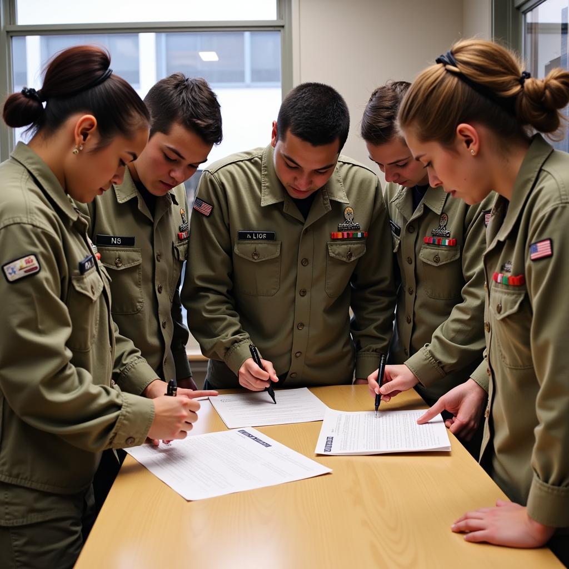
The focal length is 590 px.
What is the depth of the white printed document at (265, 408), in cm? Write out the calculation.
Edge pixels: (216, 412), (324, 403)
Actual size ≈ 29.7 cm
Size in the image = √((324 − 216)² + (412 − 403)²) = 108 px
Depth = focal length × actual size ÷ size in the image = 590 × 29.7 ÷ 108 = 162.2 cm
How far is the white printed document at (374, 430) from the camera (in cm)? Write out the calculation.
Edge pixels: (319, 433), (447, 433)
Actual size ≈ 31.0 cm
Size in the image = 447 − 319 = 128 px
Depth = focal length × actual size ÷ size in the image = 590 × 31.0 ÷ 128 = 142.9 cm
